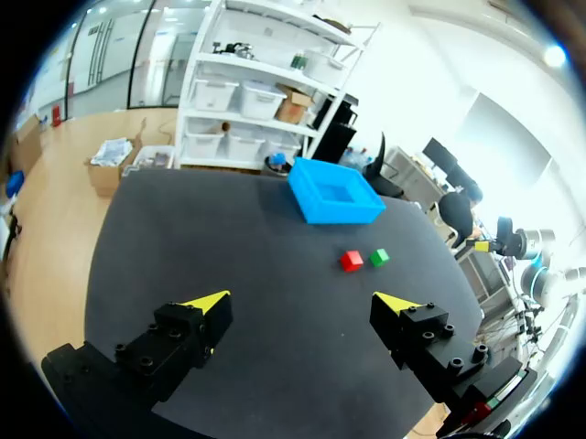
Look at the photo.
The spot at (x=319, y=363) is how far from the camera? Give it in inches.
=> 9.1 inches
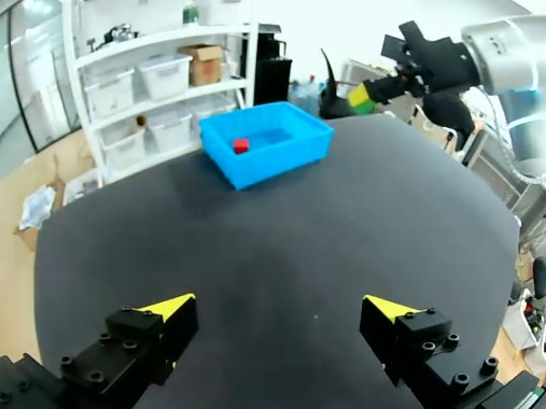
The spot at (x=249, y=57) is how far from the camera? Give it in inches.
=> 50.4 inches
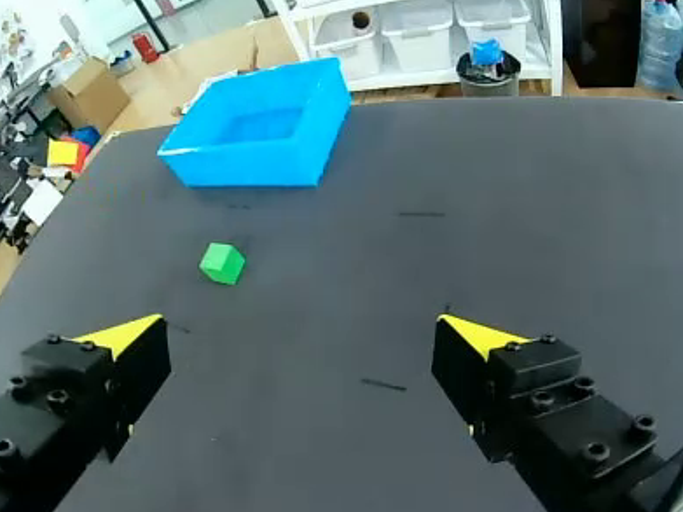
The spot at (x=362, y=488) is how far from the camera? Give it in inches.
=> 9.0 inches
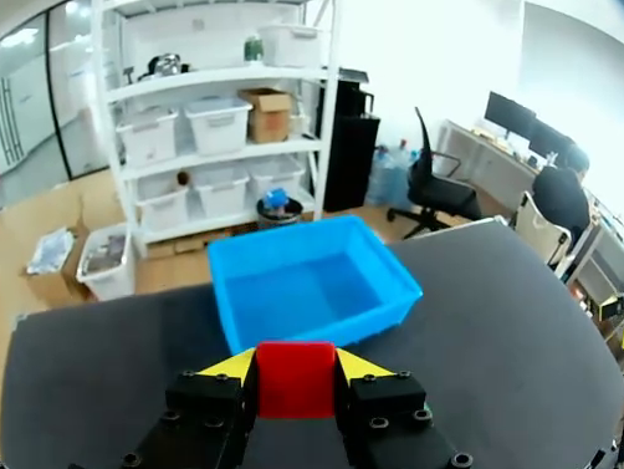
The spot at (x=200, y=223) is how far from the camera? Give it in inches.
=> 54.6 inches
